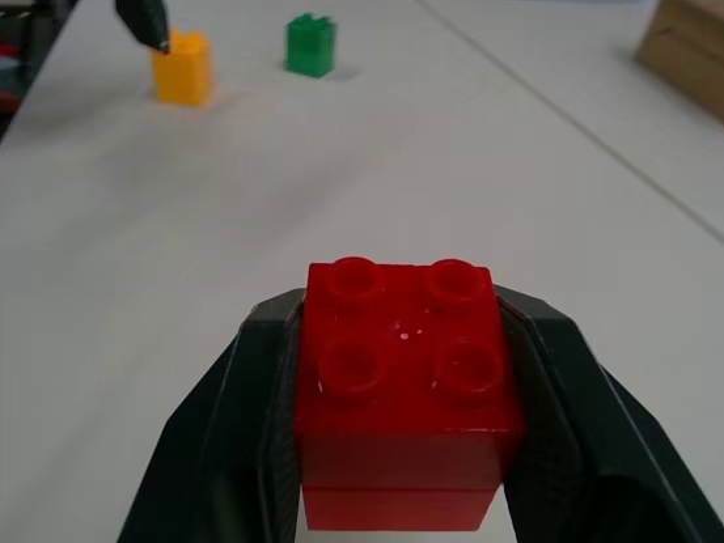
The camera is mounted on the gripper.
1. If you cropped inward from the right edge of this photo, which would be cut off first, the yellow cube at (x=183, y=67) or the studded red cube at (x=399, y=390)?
The studded red cube.
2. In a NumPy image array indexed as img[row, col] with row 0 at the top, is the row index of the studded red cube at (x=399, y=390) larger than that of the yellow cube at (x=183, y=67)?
Yes.
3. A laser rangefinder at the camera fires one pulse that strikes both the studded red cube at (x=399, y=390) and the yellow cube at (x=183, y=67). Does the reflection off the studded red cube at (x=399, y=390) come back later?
No.
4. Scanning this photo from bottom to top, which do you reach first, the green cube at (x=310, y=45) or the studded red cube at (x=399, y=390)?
The studded red cube.
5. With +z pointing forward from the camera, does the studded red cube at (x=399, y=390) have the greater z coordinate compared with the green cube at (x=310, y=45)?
No.
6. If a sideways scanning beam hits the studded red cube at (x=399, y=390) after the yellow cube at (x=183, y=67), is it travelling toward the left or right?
Right.
